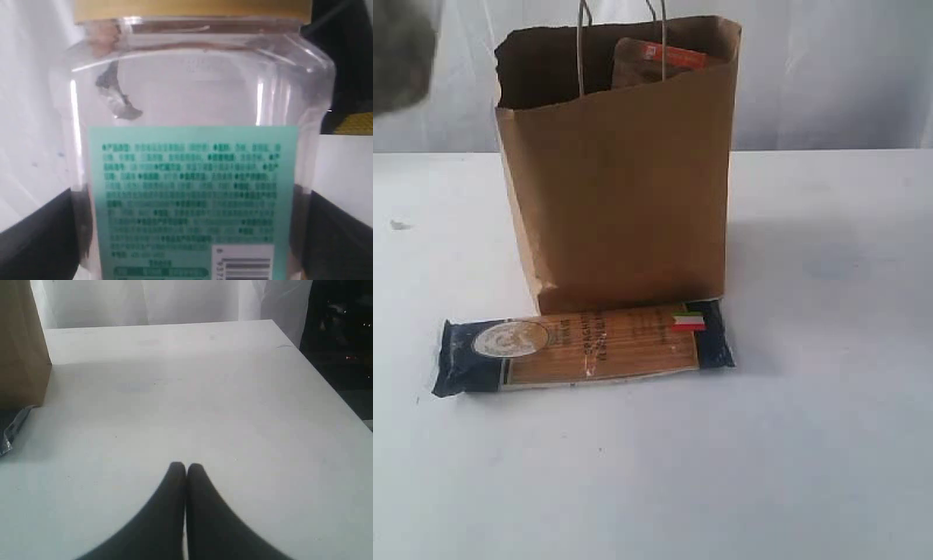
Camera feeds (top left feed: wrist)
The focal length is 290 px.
Operator: quick q: the spot at 67,251 farther from cam than the spot at 350,235? Write 1 for yes and 0 for no.
Robot: 1
Operator: quick q: the spot at 322,257 farther from cam than the spot at 16,265? Write 1 for yes and 0 for no.
Robot: 1
Operator: quick q: the spot at 364,234 farther from cam than the spot at 78,235? Write 1 for yes and 0 for no.
Robot: 0
Operator: i need the depth for the spot at 66,227
(in millimeters)
Robot: 97 mm
Operator: Between the spot at 67,251 and the spot at 78,235, what's the distance? (in millimeters)
Robot: 8 mm
Operator: How long would a straight line from the spot at 322,257 to the spot at 16,265 be? (in millimeters)
Robot: 88 mm
